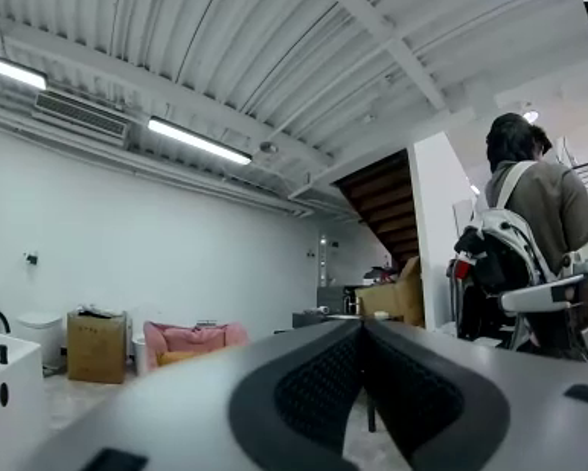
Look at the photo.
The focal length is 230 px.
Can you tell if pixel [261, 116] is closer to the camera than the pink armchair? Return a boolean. false
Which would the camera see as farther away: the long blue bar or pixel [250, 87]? I don't see a long blue bar.
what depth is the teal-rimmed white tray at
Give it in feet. I don't see a teal-rimmed white tray.
